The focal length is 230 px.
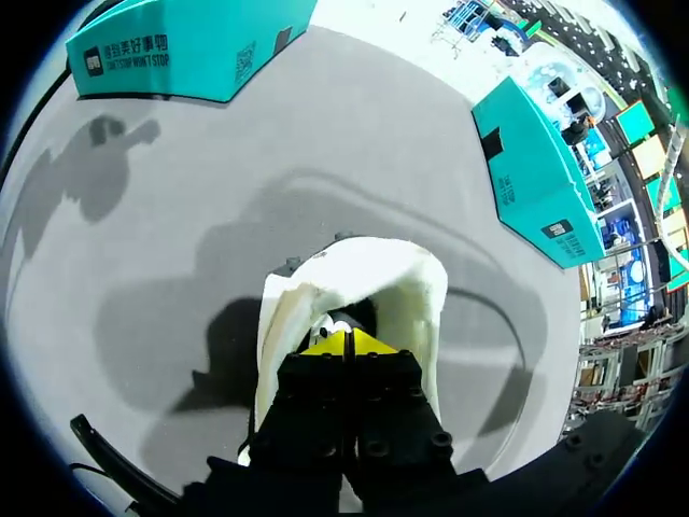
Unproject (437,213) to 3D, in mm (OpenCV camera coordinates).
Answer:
(100, -39, 245)

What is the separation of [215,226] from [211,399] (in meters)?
0.14

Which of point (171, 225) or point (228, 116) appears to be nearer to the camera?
point (171, 225)

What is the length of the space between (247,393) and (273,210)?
0.483 feet

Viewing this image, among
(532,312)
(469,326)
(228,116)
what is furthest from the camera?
(532,312)

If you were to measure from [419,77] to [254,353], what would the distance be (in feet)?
1.71

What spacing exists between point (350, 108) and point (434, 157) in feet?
0.42

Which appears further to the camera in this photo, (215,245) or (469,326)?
(469,326)

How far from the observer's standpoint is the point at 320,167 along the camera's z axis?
0.21 m

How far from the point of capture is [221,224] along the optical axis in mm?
160

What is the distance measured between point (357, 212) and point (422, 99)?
0.916ft

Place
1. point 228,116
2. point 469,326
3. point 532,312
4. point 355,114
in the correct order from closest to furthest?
point 228,116, point 469,326, point 355,114, point 532,312

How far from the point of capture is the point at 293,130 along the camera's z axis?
0.683 feet

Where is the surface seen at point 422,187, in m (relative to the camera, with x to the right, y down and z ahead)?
(0.084, -0.070, 0.248)

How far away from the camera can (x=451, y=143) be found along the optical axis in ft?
1.00

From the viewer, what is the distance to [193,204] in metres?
0.15

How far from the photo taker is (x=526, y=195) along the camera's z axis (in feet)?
0.82

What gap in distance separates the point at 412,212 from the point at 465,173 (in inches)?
5.60

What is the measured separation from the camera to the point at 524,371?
245 mm

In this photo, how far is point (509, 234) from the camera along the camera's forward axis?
302 mm

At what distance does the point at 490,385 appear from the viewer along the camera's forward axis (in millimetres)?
212

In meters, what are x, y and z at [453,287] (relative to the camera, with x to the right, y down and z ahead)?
(0.112, 0.042, 0.225)
